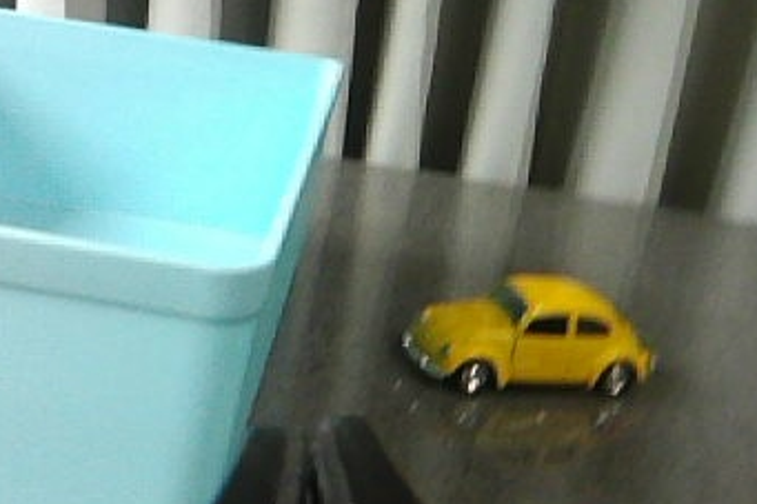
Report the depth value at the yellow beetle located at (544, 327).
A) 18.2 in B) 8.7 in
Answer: A) 18.2 in
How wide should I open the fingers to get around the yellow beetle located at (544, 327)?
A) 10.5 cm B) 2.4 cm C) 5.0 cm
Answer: C) 5.0 cm
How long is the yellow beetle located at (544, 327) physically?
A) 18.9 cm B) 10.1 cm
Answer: B) 10.1 cm
